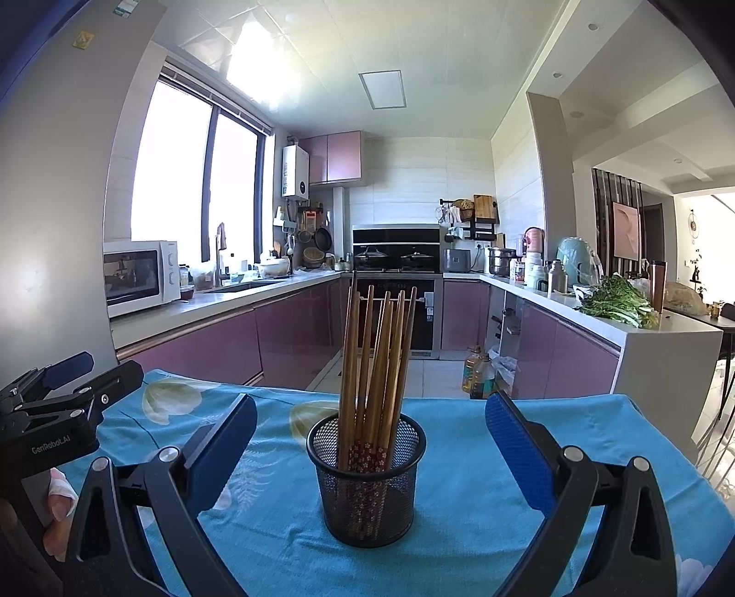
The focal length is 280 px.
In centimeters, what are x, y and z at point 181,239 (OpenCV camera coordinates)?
(-117.2, -48.9, 142.3)

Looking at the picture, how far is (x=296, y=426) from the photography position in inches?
13.82

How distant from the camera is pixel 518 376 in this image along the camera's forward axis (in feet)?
4.342

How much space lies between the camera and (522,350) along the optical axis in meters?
1.284

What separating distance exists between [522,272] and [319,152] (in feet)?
7.443

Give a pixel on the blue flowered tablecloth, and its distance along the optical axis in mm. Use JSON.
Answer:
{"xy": [460, 459], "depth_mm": 281}

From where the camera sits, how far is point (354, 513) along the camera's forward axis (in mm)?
171

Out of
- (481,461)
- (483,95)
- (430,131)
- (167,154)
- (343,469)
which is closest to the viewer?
(343,469)

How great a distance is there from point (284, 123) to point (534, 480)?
116.29 inches

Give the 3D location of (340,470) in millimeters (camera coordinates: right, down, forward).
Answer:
(-18, 97, 161)

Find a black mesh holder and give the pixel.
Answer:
(365, 478)

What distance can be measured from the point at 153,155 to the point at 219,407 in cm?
157.9

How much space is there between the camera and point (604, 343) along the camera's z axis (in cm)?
55.3

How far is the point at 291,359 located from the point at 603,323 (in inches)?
59.45

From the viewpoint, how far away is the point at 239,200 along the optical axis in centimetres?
202.2

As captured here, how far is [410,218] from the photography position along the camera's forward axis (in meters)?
2.801

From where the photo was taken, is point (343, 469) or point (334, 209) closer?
point (343, 469)

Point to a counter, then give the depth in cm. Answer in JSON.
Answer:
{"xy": [207, 308], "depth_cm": 87.2}

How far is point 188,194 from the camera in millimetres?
1417

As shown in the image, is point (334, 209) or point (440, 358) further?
point (334, 209)
